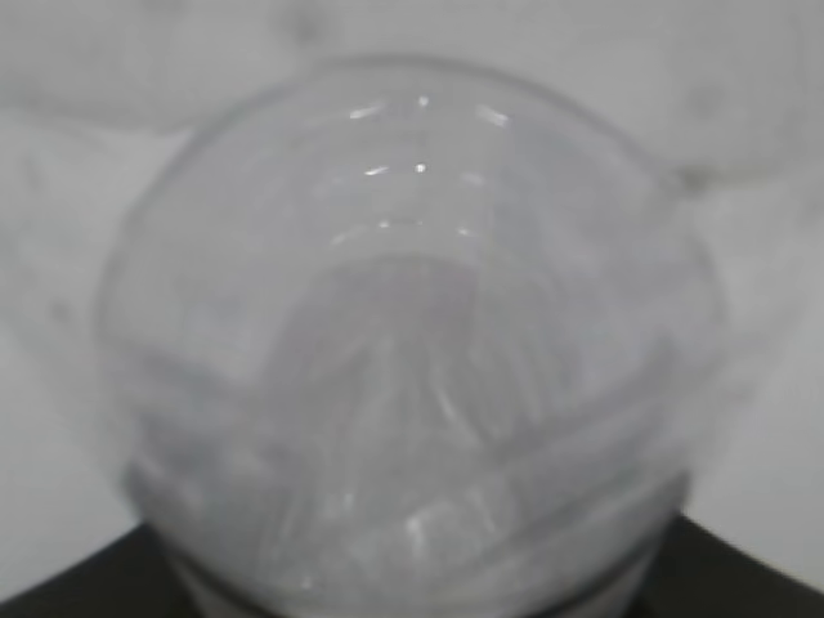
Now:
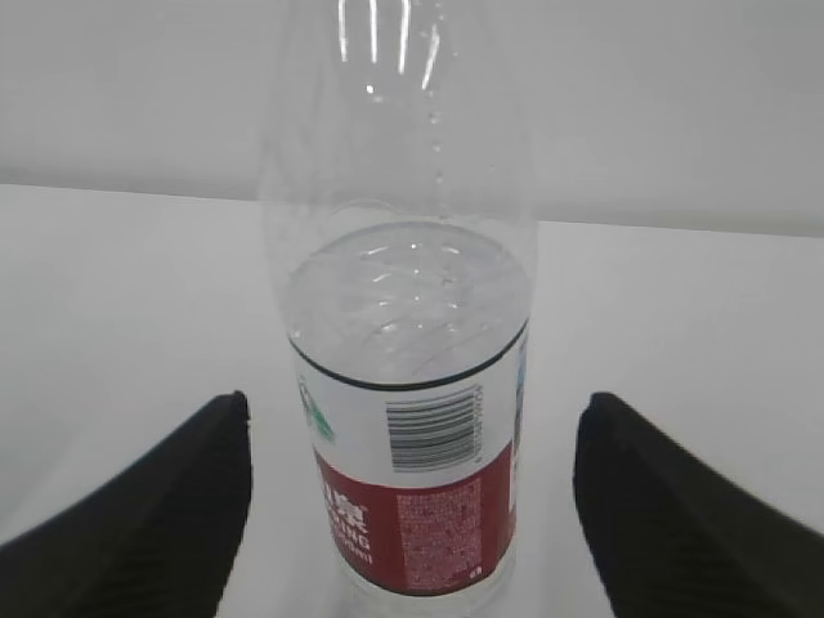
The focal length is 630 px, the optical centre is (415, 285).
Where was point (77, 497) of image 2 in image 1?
out of view
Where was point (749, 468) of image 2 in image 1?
out of view
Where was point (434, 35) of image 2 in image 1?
out of view
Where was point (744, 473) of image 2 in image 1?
out of view
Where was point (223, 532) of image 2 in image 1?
on the gripper
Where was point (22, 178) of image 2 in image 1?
out of view
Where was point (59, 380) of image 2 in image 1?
out of view
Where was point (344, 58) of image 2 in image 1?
out of view
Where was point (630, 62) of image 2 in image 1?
out of view
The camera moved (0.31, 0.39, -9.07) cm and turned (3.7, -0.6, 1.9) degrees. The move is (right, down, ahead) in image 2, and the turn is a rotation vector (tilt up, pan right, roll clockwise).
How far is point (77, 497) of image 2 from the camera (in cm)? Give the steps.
Same point in image 1: out of view, so can't triangulate
Estimated depth ≈ 26.6 cm
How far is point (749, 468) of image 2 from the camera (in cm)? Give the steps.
Same point in image 1: out of view, so can't triangulate
Estimated depth ≈ 25.7 cm
